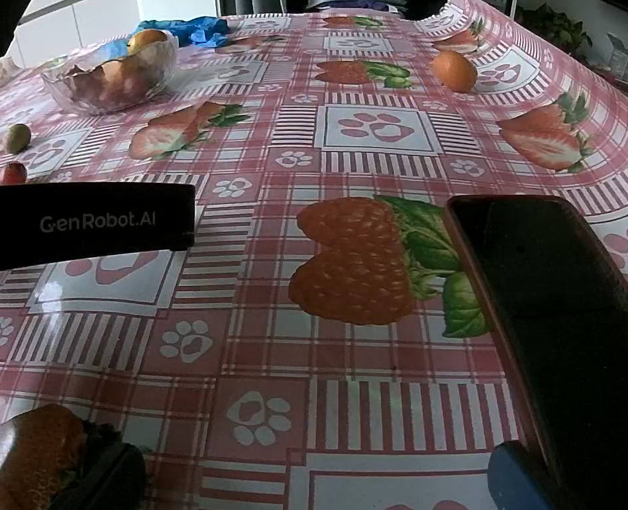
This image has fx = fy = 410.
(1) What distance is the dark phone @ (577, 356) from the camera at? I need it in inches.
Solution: 4.6 inches
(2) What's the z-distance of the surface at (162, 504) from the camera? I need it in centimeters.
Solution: 9.4 centimeters
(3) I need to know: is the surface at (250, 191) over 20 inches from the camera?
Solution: nope
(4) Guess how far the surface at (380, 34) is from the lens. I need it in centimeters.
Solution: 47.3 centimeters
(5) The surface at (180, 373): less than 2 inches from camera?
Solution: nope
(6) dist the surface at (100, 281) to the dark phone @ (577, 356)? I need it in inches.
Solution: 7.5 inches
